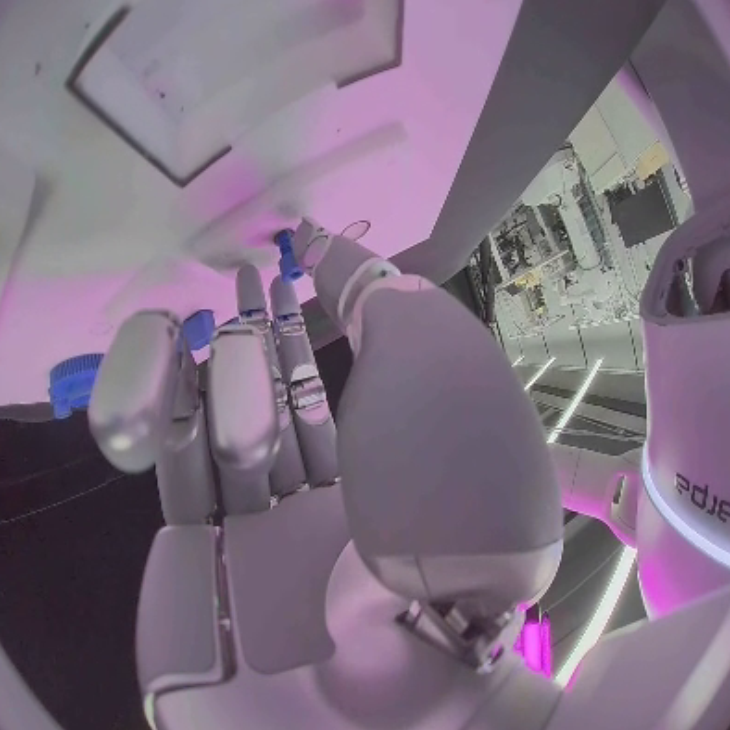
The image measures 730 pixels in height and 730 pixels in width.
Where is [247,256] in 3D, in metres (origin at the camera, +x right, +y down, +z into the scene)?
(-0.065, -0.047, 0.124)

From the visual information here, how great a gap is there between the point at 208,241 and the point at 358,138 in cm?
7.8

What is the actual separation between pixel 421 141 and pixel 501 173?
132mm

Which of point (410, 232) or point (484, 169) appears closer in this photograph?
point (484, 169)

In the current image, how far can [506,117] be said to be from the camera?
0.361ft

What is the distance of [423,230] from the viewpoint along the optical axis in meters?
0.228

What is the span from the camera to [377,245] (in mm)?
202

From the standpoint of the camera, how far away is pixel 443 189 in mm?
168

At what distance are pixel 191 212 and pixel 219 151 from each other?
0.134 ft

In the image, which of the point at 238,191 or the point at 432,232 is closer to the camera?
the point at 238,191

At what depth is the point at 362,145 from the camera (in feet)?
0.297

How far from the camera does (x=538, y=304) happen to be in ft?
9.742

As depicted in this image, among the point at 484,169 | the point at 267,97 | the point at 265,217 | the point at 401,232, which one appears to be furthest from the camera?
the point at 401,232

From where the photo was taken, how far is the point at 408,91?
2.88 inches

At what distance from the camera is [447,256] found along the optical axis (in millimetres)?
387

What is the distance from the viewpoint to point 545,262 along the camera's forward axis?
2.501m

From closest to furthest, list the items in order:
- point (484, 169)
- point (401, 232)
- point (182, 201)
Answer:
1. point (182, 201)
2. point (484, 169)
3. point (401, 232)

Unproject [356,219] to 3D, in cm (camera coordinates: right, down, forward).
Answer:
(-0.5, -7.3, 14.7)

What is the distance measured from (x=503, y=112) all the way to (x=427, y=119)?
0.202 feet

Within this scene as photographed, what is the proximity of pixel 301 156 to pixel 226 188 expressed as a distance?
0.100 ft

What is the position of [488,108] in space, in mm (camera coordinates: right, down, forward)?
(69, -110, 98)

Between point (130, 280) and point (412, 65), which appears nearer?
point (412, 65)
